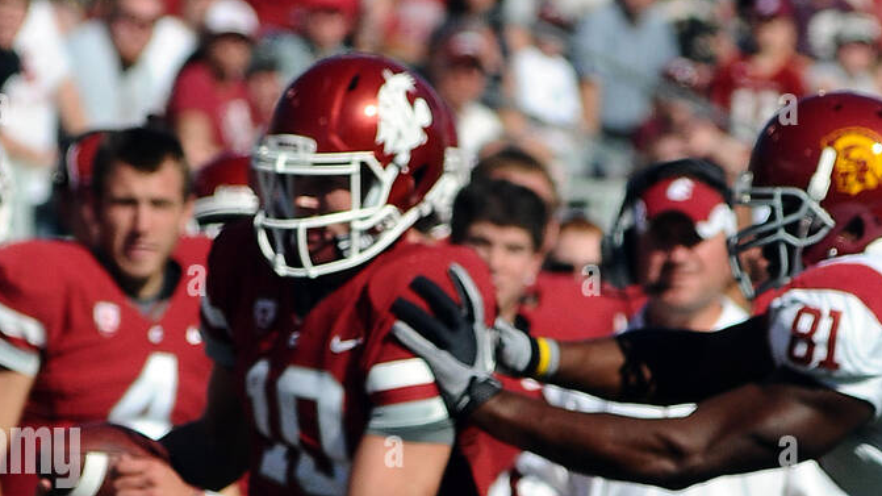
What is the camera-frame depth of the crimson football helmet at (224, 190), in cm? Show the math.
Edge pixels: (218, 156), (217, 233)
Real size across the view ≈ 20.2 cm
Apparent size = √((218 − 217)² + (233 − 156)²) = 77 px
Focal length ≈ 3160 px
Distance from the camera = focal length × real size / apparent size = 3160 × 20.2 / 77 = 829.0 cm
